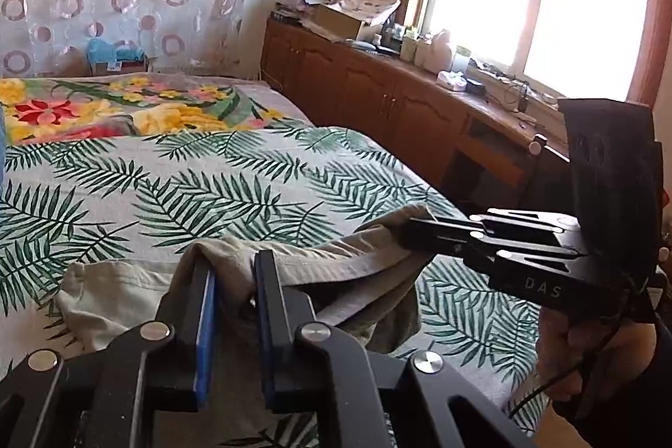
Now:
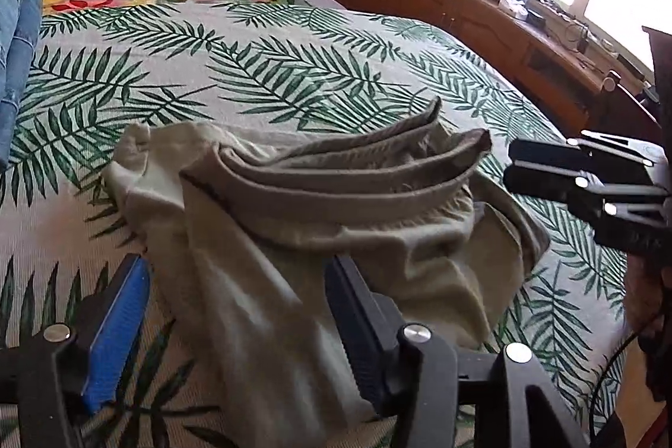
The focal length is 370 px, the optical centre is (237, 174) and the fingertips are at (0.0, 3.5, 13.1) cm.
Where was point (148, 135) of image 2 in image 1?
[83, 271]
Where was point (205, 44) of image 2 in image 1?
[133, 182]
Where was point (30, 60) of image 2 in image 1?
out of view
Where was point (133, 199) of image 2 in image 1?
[72, 316]
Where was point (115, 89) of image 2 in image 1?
[63, 226]
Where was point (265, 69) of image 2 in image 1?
[178, 204]
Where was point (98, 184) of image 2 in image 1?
[52, 302]
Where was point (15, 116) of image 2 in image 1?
out of view
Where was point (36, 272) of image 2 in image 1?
[14, 360]
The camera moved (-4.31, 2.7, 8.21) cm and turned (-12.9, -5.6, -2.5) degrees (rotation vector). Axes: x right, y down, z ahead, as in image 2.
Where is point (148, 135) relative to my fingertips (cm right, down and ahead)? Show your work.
In image 1: (83, 271)
Lens distortion: too large to triangulate
Depth by eye: about 17.8 cm
Right of the camera = (x - centre x) * depth / focal length = (148 - 237) * 17.8 / 370 = -4.3 cm
Down from the camera = (y - centre y) * depth / focal length = (135 - 174) * 17.8 / 370 = -1.9 cm
Offset = (right, down, depth) - fingertips = (-4.3, -1.9, 17.8) - (0.0, 3.5, 13.1) = (-4.3, -5.4, 4.7) cm
Would closing now pinch that exact spot? no
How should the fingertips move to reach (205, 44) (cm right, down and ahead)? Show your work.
In image 1: (133, 182)
Lens distortion: too large to triangulate
Depth by eye: about 29.3 cm
Right of the camera: about -2.7 cm
Down from the camera: about -10.8 cm
Offset = (right, down, depth) - fingertips = (-2.7, -10.8, 29.3) - (0.0, 3.5, 13.1) = (-2.7, -14.3, 16.2) cm
Would closing now pinch that exact spot? no
